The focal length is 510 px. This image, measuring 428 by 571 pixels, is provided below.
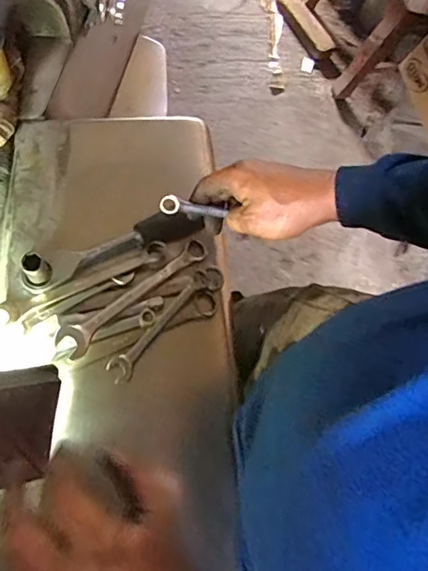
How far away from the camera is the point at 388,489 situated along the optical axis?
290 mm

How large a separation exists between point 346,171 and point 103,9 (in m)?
0.43

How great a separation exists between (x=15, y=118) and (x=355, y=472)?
510 millimetres

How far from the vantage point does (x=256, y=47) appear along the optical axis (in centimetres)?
167.5

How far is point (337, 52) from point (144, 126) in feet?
4.40

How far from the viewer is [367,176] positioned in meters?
0.47

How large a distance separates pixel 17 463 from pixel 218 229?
0.29 metres

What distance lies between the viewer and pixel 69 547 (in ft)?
1.20

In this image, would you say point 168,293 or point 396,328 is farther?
point 168,293

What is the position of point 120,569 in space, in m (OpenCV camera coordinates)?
(-0.063, 0.169, 0.366)

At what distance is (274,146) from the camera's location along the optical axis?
160.3 centimetres

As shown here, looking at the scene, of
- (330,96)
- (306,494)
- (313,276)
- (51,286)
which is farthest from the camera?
(330,96)

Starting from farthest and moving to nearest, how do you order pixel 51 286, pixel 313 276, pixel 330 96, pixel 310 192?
pixel 330 96 > pixel 313 276 > pixel 51 286 > pixel 310 192

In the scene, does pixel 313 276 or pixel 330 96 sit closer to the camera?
pixel 313 276

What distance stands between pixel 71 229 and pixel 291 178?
272 mm

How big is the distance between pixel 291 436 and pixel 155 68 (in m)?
0.98

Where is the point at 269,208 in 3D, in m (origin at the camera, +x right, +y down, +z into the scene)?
(0.048, -0.076, 0.482)

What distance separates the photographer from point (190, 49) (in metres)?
1.61

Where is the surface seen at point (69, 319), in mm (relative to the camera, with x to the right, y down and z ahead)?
(-156, 31, 554)

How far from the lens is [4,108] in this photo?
0.57 metres

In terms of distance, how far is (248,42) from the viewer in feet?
5.50

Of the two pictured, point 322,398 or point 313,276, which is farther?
point 313,276

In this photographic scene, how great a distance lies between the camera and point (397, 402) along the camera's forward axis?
300 millimetres
